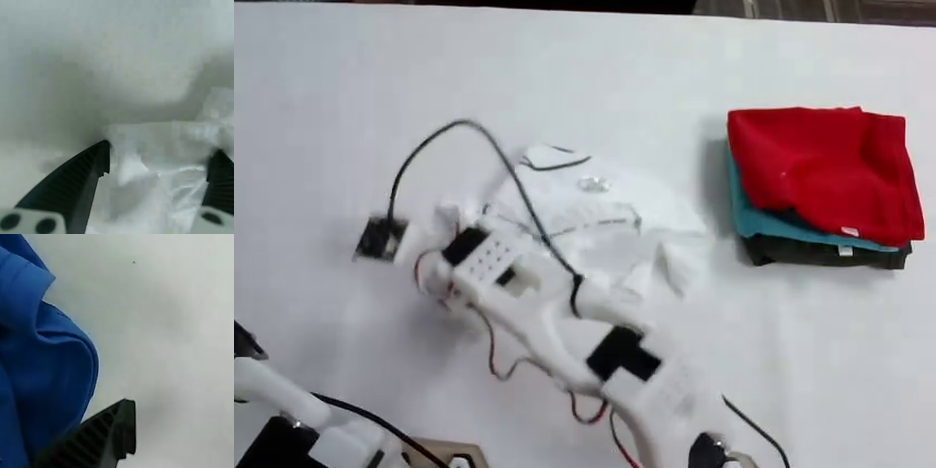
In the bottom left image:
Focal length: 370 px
- Of the two, the surface at (158, 238) and the surface at (30, 326), which is closest to the camera?
= surface at (30, 326)
- Find the depth of the surface at (56, 312). [m]
= 0.158
- Pick the nearer of the surface at (72, 438) and the surface at (7, 439).
= surface at (72, 438)
